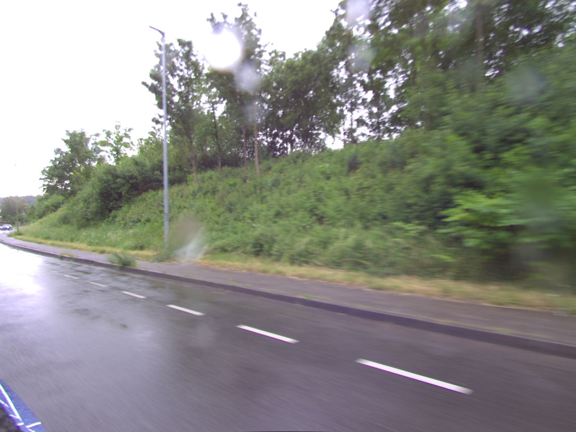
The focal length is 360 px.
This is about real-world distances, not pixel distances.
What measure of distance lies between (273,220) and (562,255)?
8100 millimetres

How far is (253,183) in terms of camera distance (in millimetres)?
17092

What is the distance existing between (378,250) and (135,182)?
21888mm

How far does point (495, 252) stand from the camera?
690cm

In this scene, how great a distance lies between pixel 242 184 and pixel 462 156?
1214 cm

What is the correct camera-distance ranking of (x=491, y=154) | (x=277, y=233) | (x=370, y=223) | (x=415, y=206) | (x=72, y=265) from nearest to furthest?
(x=491, y=154), (x=415, y=206), (x=370, y=223), (x=277, y=233), (x=72, y=265)

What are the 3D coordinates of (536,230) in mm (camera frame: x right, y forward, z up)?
(4791, 6894, -275)

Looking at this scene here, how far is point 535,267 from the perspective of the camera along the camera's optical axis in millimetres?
6590

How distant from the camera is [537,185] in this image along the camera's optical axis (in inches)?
257

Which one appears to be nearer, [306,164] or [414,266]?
[414,266]

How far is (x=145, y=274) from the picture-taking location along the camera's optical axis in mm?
10232

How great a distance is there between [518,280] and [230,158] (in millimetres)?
25986

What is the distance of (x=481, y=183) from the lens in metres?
7.37

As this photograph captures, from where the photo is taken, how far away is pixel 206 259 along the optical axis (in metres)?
12.1

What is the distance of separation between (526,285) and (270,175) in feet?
41.2

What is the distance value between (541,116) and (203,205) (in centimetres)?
1369

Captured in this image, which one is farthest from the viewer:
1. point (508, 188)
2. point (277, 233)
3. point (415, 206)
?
point (277, 233)

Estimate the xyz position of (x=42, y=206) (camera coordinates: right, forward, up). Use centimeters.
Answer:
(-4014, 5887, 150)

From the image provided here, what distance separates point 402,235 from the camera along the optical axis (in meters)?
8.82

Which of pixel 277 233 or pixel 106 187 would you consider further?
pixel 106 187

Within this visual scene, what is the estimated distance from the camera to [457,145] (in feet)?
25.9

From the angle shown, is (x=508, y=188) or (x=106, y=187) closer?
(x=508, y=188)

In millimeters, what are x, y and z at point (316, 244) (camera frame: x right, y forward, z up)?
(808, 10060, -788)
